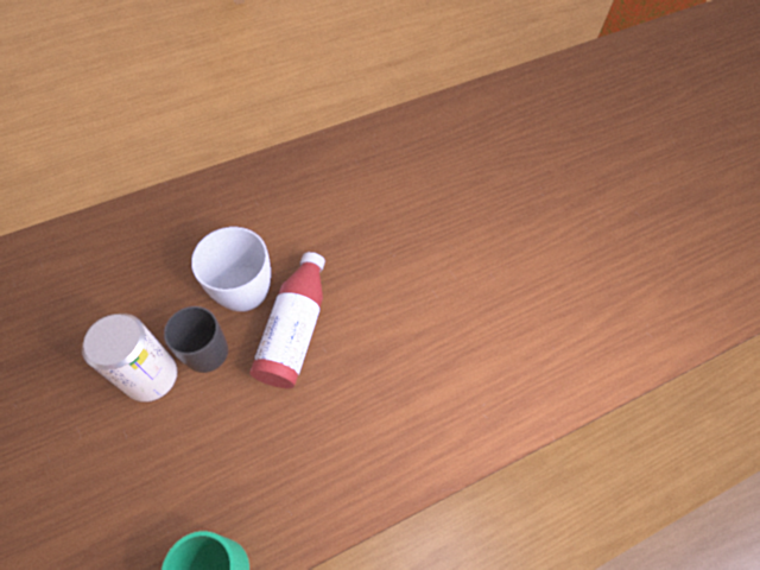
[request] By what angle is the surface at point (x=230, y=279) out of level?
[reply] 1 deg
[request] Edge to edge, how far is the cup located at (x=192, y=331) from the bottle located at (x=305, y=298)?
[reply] 4.3 cm
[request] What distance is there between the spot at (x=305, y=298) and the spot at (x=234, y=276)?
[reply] 13.1 cm
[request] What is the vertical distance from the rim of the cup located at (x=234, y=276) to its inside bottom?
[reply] 7.9 cm
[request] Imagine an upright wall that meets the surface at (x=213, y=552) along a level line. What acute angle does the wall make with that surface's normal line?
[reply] 0 deg
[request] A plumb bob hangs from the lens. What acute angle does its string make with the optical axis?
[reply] 28 deg
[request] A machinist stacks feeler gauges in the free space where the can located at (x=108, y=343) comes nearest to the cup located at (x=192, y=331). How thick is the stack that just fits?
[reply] 0.8 cm
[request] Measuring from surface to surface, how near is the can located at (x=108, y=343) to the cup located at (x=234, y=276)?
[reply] 8.2 cm
